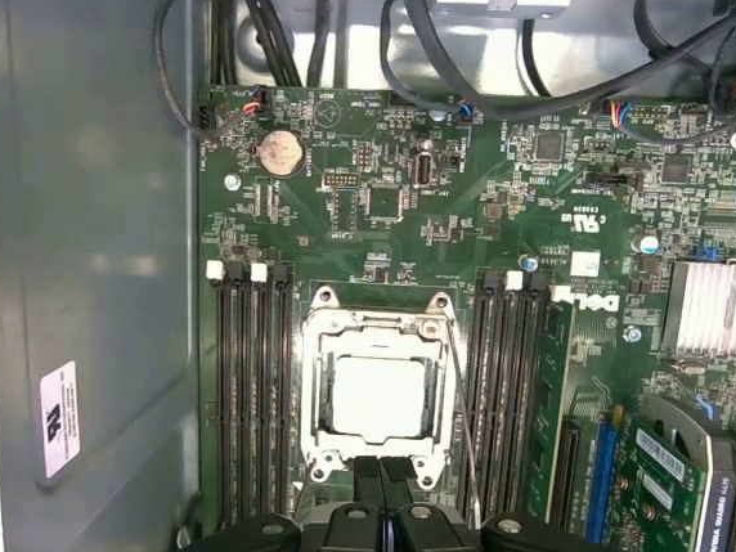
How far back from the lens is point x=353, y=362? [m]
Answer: 0.247 metres
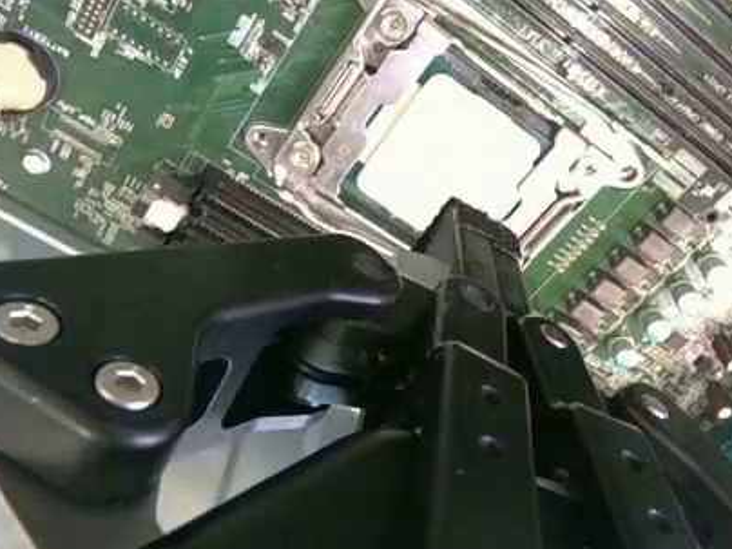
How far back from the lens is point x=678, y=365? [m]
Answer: 0.250 metres
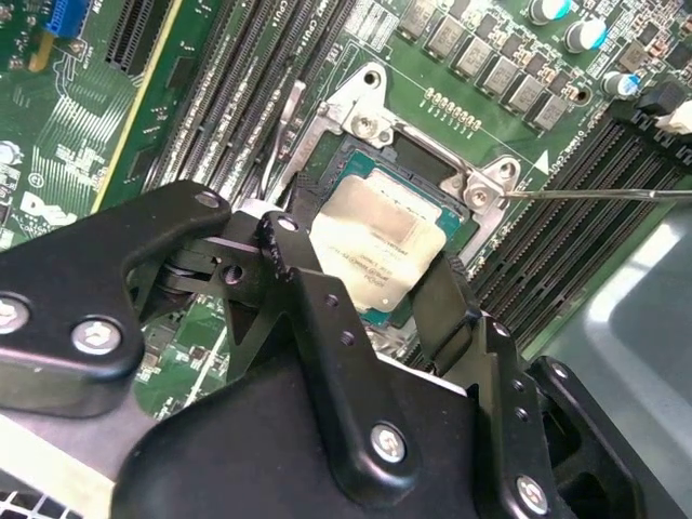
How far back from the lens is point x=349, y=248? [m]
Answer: 0.149 metres
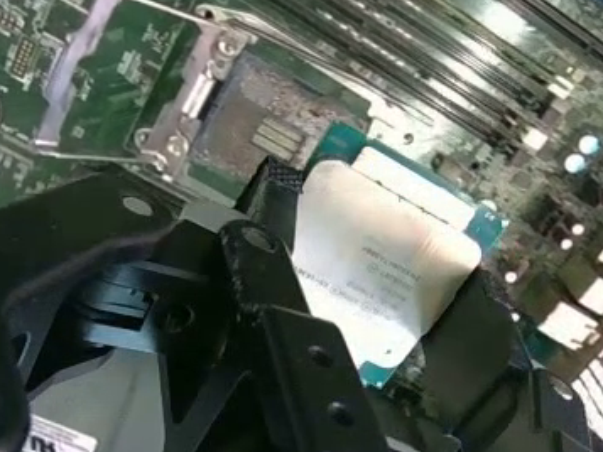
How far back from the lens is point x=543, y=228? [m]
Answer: 0.302 metres
